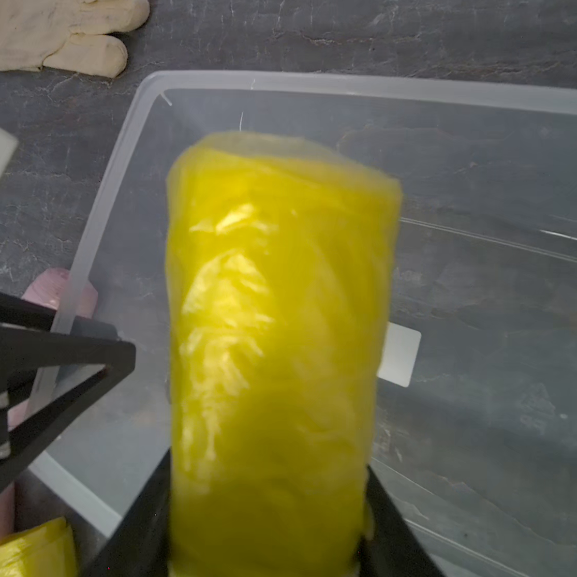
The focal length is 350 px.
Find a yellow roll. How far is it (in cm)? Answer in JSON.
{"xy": [279, 315], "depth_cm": 6.0}
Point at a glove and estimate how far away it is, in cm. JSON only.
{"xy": [64, 13], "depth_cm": 35.4}
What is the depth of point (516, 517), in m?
0.171
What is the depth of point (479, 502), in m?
0.176
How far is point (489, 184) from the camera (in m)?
0.202
